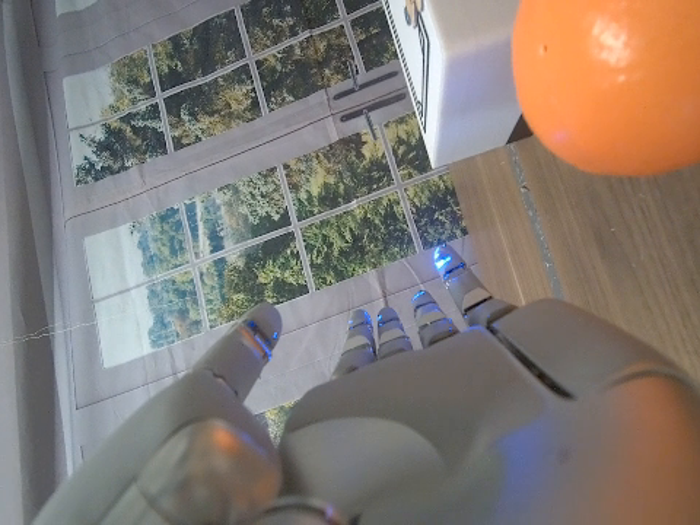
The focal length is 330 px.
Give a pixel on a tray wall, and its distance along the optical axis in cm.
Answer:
[464, 73], 15.3 cm

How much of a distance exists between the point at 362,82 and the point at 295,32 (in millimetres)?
168

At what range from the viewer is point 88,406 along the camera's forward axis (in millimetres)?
600

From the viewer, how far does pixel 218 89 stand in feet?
2.182

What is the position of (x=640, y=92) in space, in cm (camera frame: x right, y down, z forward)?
(6.6, -3.6, 6.9)

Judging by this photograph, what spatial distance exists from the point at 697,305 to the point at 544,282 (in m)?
0.151

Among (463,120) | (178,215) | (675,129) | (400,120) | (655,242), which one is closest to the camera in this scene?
(675,129)

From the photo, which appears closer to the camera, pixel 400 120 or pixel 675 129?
pixel 675 129

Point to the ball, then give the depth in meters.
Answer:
(654, 73), 0.065 meters

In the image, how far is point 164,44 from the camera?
70.9 cm

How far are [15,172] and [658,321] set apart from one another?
973 millimetres

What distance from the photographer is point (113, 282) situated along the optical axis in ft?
2.084

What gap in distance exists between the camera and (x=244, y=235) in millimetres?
603

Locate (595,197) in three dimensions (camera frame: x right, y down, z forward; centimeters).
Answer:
(14.7, -3.6, 18.1)

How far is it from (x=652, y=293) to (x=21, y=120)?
101.7 centimetres

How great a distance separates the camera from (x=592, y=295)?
0.683 ft

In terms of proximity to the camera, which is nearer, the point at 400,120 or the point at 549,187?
the point at 549,187

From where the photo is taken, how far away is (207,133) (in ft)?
2.144

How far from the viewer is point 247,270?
59.0 cm
